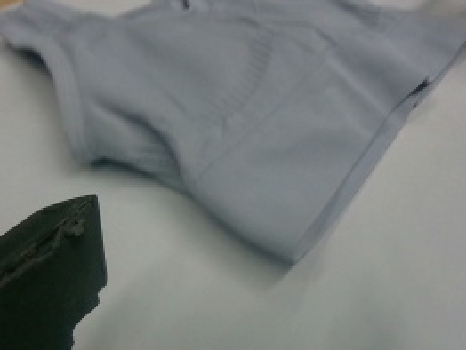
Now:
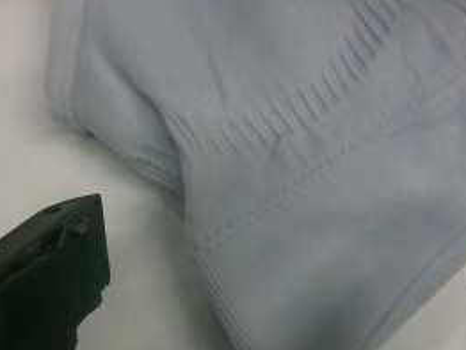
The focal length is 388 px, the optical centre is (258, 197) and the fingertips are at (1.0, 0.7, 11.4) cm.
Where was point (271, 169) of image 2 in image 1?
[226, 135]
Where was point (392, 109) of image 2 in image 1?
[289, 88]
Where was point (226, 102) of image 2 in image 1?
[185, 110]
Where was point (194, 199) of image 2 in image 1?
[183, 159]
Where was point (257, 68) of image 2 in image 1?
[197, 88]
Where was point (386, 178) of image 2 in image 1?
[301, 125]
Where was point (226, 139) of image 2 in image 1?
[193, 126]
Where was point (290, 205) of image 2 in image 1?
[245, 150]
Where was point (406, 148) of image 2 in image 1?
[307, 106]
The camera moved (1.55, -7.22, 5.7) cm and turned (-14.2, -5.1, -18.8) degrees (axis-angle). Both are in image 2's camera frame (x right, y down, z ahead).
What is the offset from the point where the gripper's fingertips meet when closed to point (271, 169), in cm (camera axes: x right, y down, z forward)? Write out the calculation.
In image 1: (226, 135)
Lens distortion: small
Corrected for the turn = (226, 135) rotated by (14.2, 5.1, 18.8) degrees = (299, 30)
Parallax in y = 30 - 169 = -139 px
Pixels from centre = 30 - 197 = -167 px
Depth = (focal length × move down - pixels from centre × move ahead) / parallax = (388 × (-7.22) - (-167) × 5.7) / (-139) = (-2801.36 - (-951.9)) / (-139) = -1849.46 / (-139) = 13.3 cm
Right of the camera = (x - centre x) × depth / focal length = (271 - 258) × 13.3 / 388 = 0.4 cm
Down from the camera = (y - centre y) × depth / focal length = (169 - 197) × 13.3 / 388 = -1.0 cm
From the fingertips = (right, down, depth) - fingertips = (0.4, -1.0, 13.3) - (1.0, 0.7, 11.4) = (-0.6, -1.7, 1.9) cm
Between the fingers? no
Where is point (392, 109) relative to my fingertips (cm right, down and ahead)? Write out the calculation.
In image 1: (289, 88)
Lens distortion: small
Corrected for the turn = (289, 88) rotated by (14.2, 5.1, 18.8) degrees = (384, -2)
Parallax in y = -2 - 109 = -111 px
Pixels from centre = -2 - 197 = -199 px
Depth = (focal length × move down - pixels from centre × move ahead) / parallax = (388 × (-7.22) - (-199) × 5.7) / (-111) = (-2801.36 - (-1134.3)) / (-111) = -1667.06 / (-111) = 15.0 cm
Right of the camera = (x - centre x) × depth / focal length = (392 - 258) × 15.0 / 388 = 5.2 cm
Down from the camera = (y - centre y) × depth / focal length = (109 - 197) × 15.0 / 388 = -3.4 cm
From the fingertips = (right, down, depth) - fingertips = (5.2, -3.4, 15.0) - (1.0, 0.7, 11.4) = (4.2, -4.1, 3.6) cm
Between the fingers? no
